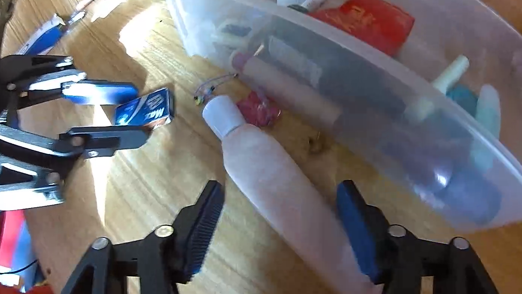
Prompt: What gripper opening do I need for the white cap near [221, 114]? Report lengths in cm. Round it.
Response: 2 centimeters

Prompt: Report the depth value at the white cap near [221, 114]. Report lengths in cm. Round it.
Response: 13 centimeters

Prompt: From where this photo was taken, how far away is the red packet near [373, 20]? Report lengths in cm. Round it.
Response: 14 centimeters

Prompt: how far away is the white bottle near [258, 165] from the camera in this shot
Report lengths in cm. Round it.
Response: 11 centimeters

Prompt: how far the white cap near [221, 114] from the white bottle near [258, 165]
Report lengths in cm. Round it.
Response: 4 centimeters

